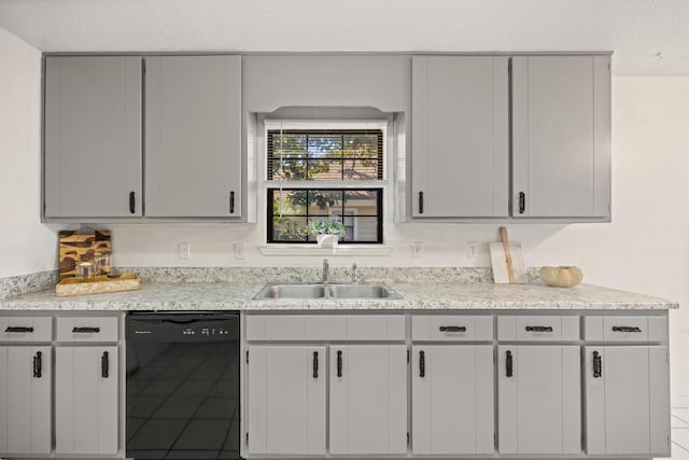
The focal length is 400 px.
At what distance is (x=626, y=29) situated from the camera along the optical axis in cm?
222

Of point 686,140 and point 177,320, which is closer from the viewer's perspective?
point 177,320

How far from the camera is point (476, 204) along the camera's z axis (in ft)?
8.24

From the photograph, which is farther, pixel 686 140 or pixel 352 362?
pixel 686 140

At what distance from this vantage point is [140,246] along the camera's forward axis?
9.46 feet

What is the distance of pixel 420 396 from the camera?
7.07ft

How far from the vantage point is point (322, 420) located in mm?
2146

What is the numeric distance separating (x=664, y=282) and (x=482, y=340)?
1758 mm

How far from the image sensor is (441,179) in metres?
2.50

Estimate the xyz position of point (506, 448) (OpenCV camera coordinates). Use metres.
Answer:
(0.87, 1.18, 2.16)

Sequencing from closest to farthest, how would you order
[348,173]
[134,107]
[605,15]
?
[605,15]
[134,107]
[348,173]

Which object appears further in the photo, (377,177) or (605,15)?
(377,177)

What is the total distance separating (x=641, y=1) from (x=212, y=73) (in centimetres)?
234

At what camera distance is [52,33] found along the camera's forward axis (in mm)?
2279

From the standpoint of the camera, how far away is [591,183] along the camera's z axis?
2.50 meters

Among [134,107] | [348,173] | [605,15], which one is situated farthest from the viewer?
[348,173]

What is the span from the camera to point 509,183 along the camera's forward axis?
252 cm

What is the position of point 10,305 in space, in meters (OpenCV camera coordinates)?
(-1.76, 0.40, 2.11)

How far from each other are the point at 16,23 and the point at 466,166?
266 cm

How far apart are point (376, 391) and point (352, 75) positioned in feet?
6.16

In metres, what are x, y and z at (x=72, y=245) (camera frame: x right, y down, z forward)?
(-1.83, 0.10, 2.70)

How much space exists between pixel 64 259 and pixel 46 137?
0.79 metres

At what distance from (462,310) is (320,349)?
0.80m
